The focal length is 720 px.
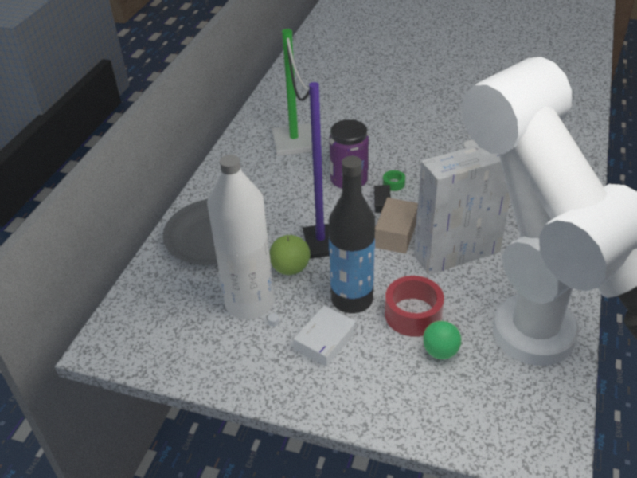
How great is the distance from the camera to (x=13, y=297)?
1221 mm

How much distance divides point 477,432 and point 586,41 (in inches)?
51.37

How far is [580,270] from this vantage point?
3.059 feet

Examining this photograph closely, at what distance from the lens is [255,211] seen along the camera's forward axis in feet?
3.683

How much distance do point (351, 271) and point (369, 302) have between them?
10.0cm

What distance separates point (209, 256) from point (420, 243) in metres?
0.398

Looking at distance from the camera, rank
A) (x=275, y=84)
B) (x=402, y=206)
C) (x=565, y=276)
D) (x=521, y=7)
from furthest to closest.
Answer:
(x=521, y=7) → (x=275, y=84) → (x=402, y=206) → (x=565, y=276)

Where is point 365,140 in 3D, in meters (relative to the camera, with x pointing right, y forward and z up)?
(0.094, 1.459, 0.198)

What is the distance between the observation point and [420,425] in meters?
1.099

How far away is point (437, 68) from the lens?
1.884 m

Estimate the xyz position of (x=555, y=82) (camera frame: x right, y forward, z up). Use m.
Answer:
(0.324, 0.991, 0.214)

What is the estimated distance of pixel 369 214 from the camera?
3.775ft

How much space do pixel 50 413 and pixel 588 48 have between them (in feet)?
5.224

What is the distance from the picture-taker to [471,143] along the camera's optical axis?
1.366 metres

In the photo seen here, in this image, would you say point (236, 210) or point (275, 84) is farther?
point (275, 84)

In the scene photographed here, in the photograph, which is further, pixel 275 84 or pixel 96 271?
pixel 275 84

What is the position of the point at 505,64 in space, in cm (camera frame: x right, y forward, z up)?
(48.6, 188.7, 45.3)

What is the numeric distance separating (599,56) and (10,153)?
189.7 centimetres

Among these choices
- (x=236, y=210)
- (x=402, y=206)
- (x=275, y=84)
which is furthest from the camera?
(x=275, y=84)

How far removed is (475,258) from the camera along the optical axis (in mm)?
1355

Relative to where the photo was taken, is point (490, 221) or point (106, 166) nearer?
point (490, 221)

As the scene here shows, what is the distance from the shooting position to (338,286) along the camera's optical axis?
1234 millimetres

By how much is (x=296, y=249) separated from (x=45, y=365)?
1.698 ft
